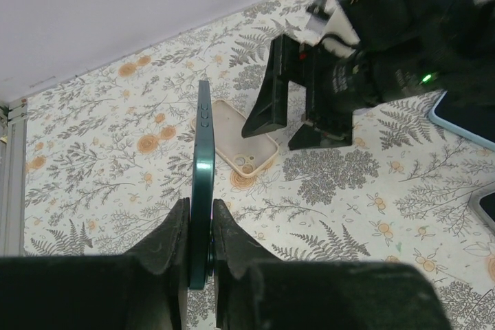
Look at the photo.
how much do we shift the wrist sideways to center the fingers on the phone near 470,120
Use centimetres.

36.1 to the right

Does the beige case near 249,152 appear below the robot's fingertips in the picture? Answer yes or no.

no

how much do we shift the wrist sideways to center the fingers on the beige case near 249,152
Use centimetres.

6.8 to the right

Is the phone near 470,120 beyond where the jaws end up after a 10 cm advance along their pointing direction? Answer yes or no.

yes

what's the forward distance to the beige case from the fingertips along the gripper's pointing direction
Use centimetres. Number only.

23.5

